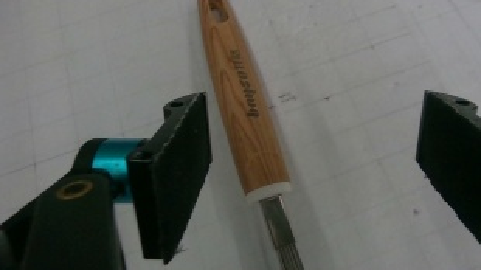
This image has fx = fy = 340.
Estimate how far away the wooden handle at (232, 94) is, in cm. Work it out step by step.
Real size ≈ 2.1 cm
Opposite edges: (217, 99), (261, 86)
Size in the image = √((261 − 217)² + (99 − 86)²) = 46 px
Depth = focal length × real size ÷ size in the image = 340 × 2.1 ÷ 46 = 15.5 cm
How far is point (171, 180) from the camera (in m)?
0.076
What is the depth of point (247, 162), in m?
0.141
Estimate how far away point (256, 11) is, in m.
0.198
